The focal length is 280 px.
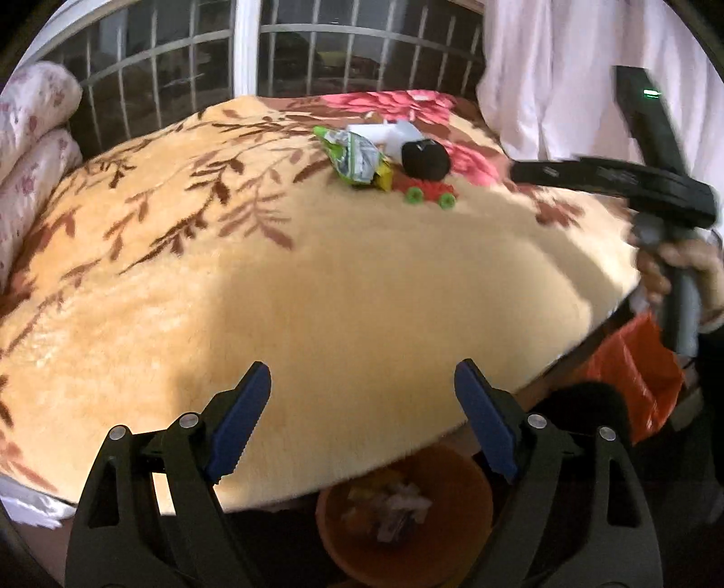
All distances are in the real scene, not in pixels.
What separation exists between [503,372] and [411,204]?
0.22m

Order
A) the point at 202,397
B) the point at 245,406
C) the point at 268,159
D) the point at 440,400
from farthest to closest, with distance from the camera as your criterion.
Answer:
1. the point at 268,159
2. the point at 440,400
3. the point at 202,397
4. the point at 245,406

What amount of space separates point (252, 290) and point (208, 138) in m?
0.39

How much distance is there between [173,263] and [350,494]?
48.4cm

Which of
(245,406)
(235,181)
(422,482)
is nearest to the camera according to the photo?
(245,406)

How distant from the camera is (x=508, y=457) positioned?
0.06m

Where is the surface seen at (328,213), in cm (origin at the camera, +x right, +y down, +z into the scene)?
(-3.5, -8.1, 27.0)

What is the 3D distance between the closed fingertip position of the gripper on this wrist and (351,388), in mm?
16

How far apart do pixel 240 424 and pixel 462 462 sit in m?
0.36

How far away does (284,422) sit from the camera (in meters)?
0.12

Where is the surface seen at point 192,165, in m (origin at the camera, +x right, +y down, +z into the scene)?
(-0.240, -0.181, 0.306)

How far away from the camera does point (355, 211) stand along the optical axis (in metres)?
0.28

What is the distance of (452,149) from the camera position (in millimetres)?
452

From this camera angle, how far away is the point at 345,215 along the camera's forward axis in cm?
26.8

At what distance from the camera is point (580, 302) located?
8.12 inches

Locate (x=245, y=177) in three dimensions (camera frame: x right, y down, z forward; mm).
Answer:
(-143, -143, 297)

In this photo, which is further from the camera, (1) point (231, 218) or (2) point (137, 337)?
(1) point (231, 218)

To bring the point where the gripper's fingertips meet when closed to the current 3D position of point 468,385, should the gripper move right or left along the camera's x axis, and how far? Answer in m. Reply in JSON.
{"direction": "right", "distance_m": 0.041}

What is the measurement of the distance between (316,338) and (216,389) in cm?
6.3

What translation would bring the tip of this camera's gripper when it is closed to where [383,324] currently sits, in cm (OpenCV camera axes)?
(1.2, -1.7, 3.1)

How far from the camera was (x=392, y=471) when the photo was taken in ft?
1.54

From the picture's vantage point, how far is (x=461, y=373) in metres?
0.11

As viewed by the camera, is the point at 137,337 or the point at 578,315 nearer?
the point at 137,337

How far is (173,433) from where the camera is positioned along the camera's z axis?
0.06m

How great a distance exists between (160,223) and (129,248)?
0.04 m

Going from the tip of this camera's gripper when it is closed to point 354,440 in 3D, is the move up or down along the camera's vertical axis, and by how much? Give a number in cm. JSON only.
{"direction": "down", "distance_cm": 4.0}

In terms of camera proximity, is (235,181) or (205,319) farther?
(235,181)
